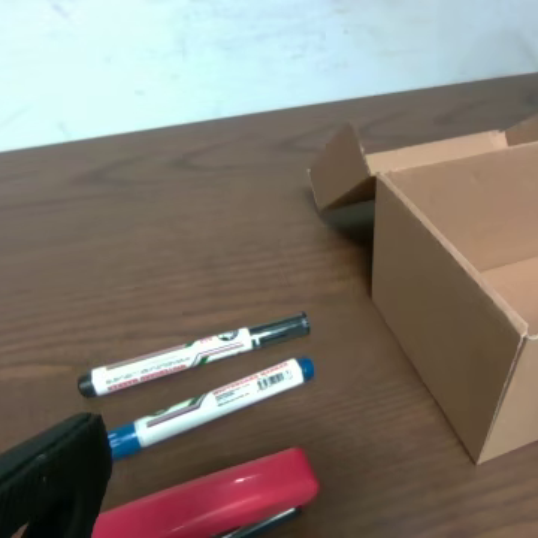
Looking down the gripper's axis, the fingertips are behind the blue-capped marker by 14.3 centimeters.
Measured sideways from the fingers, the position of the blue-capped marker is 4.5 centimeters left.
